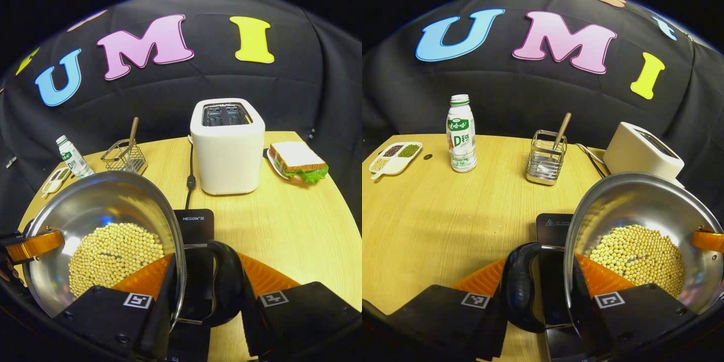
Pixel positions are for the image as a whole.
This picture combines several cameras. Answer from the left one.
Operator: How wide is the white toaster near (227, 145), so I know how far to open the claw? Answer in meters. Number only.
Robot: 0.110
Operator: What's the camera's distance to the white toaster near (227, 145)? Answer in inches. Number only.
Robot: 9.1
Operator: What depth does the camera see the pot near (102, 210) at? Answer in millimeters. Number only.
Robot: 208
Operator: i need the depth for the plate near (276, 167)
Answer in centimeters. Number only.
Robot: 34.1
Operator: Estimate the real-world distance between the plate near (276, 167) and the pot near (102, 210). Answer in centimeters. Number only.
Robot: 35.8
